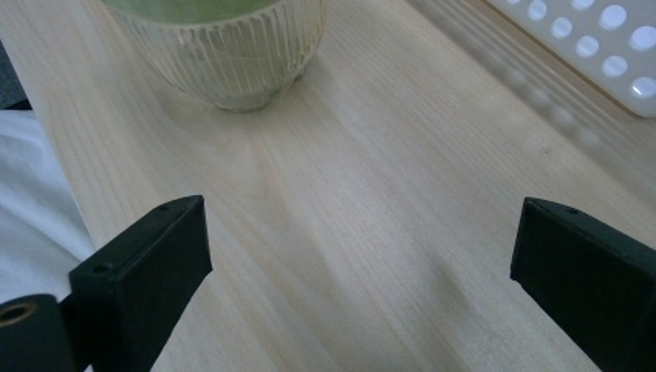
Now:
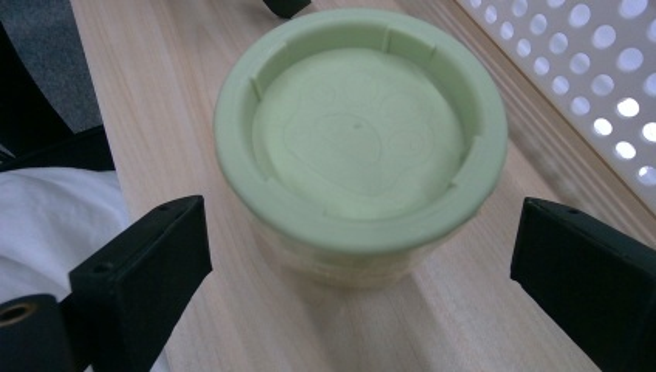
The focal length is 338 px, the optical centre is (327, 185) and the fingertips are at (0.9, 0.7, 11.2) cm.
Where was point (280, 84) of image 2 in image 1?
out of view
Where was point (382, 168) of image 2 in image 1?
out of view
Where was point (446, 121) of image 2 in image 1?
out of view
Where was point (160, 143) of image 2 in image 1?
[58, 39]
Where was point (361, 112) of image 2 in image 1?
out of view
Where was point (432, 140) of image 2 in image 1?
out of view
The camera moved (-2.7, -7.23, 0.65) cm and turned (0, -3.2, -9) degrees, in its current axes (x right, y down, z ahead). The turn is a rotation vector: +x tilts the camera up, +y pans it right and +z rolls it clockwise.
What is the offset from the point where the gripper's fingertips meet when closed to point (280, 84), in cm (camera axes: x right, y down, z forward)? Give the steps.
In image 1: out of view, so can't triangulate
Depth by eye: about 10.5 cm
Right of the camera = (x - centre x) * depth / focal length = (280 - 327) * 10.5 / 338 = -1.5 cm
Down from the camera = (y - centre y) * depth / focal length = (84 - 185) * 10.5 / 338 = -3.1 cm
Offset = (right, down, depth) - fingertips = (-1.5, -3.1, 10.5) - (0.9, 0.7, 11.2) = (-2.4, -3.8, -0.7) cm
Between the fingers? no
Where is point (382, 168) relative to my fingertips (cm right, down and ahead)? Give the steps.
In image 1: out of view, so can't triangulate
Depth by eye: about 9.3 cm
Right of the camera = (x - centre x) * depth / focal length = (382 - 327) * 9.3 / 338 = 1.5 cm
Down from the camera = (y - centre y) * depth / focal length = (168 - 185) * 9.3 / 338 = -0.5 cm
Offset = (right, down, depth) - fingertips = (1.5, -0.5, 9.3) - (0.9, 0.7, 11.2) = (0.6, -1.2, -1.9) cm
Between the fingers? maybe
